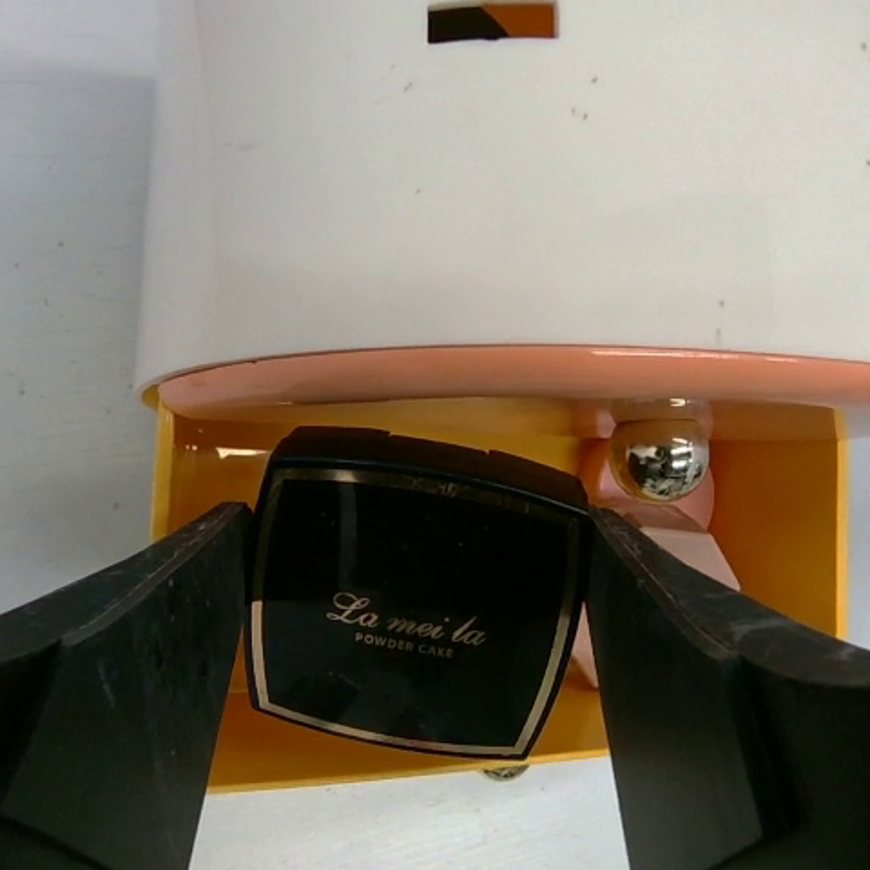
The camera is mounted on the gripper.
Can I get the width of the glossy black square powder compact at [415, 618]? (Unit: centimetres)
6.2
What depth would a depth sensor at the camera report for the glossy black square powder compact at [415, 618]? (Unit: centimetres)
13.6
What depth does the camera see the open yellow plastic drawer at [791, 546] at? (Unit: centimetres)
25.2
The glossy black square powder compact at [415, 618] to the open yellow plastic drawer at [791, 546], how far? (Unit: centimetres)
17.4
